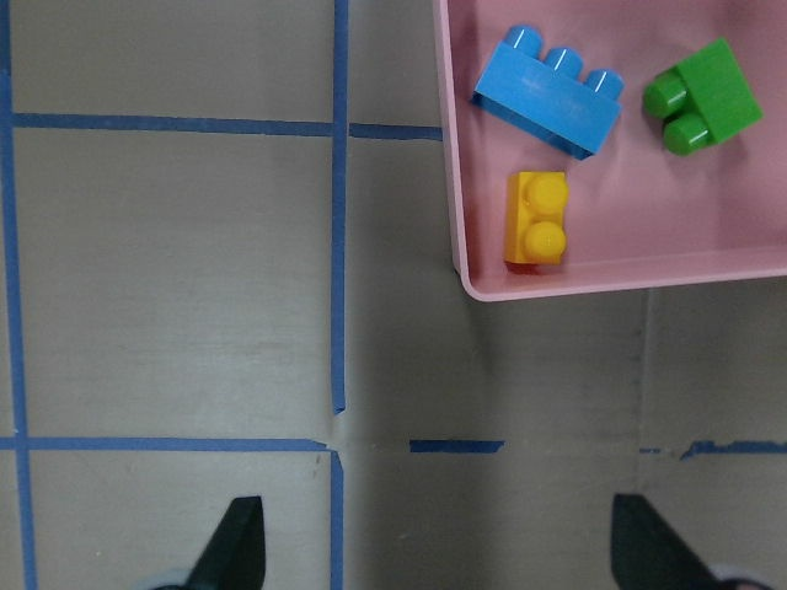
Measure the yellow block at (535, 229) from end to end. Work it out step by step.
Real span ≈ 5.9 cm
Opposite edges: (534, 263), (539, 172)
Apparent span = sqrt((539 - 534)^2 + (263 - 172)^2) = 91 px
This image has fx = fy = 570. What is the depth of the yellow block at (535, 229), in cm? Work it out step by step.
Depth = focal length * real span / apparent span = 570 * 5.9 / 91 = 37.0 cm
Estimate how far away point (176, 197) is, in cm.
42.0
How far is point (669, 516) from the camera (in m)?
0.46
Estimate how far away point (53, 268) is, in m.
0.42
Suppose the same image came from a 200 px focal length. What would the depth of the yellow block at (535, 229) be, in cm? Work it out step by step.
Depth = focal length * real span / apparent span = 200 * 5.9 / 91 = 13.0 cm
